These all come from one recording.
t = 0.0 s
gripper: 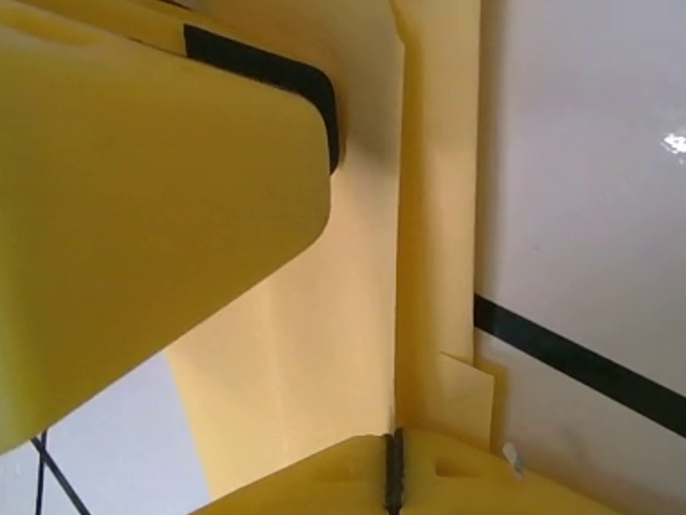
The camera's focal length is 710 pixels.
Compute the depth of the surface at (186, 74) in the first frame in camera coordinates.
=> 65 millimetres
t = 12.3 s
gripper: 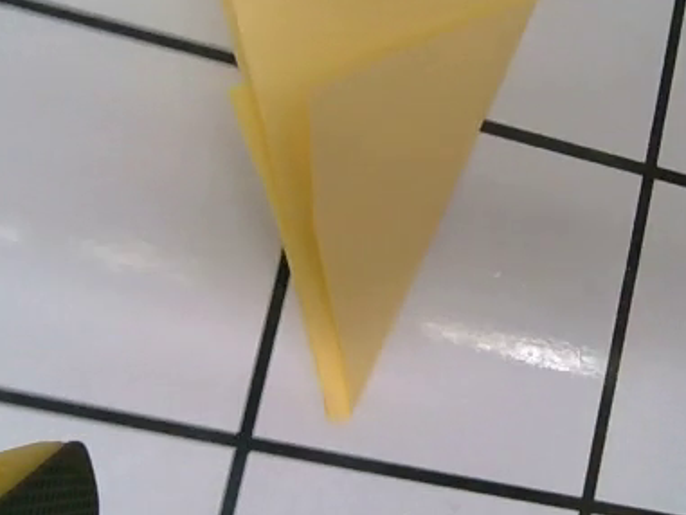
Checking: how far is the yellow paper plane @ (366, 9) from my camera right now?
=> 195 millimetres
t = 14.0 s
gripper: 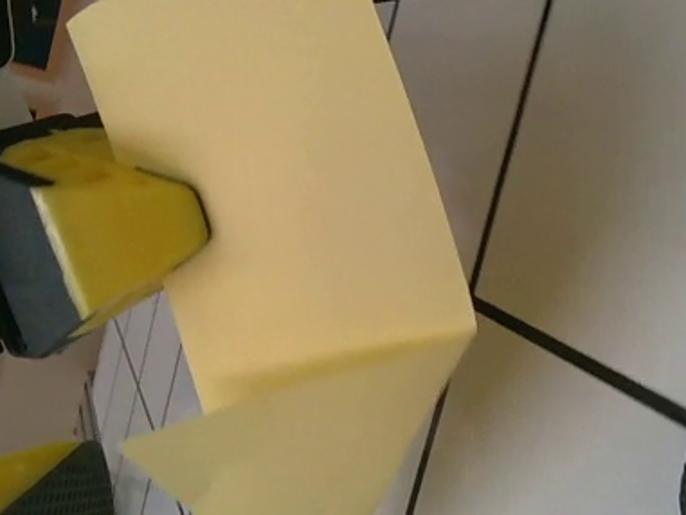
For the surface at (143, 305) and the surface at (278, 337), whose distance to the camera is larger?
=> the surface at (143, 305)
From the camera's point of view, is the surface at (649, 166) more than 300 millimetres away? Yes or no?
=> no
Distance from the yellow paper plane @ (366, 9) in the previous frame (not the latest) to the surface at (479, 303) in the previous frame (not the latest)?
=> 89 millimetres
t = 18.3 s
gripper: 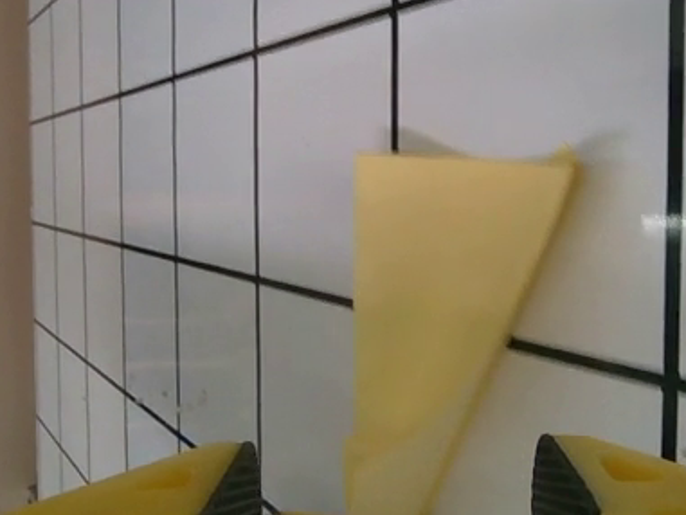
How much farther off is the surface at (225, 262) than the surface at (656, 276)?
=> 191 millimetres
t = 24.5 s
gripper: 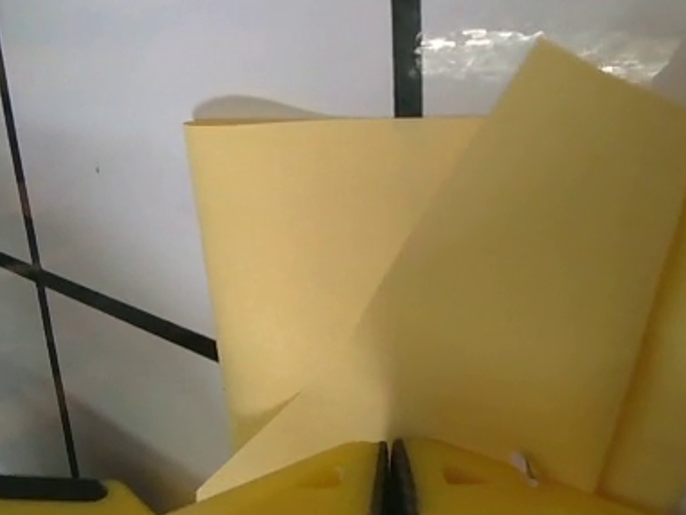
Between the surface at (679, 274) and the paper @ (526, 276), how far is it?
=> 15 millimetres
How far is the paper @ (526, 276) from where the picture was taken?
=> 72 millimetres
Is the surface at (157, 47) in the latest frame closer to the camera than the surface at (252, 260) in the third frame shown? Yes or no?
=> yes
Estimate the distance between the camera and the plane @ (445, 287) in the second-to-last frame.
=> 214 millimetres
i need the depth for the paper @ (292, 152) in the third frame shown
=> 153 millimetres
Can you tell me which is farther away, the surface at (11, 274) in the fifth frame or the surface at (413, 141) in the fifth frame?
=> the surface at (11, 274) in the fifth frame
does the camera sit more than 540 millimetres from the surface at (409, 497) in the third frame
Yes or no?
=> no
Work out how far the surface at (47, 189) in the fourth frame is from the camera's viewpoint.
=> 672 millimetres
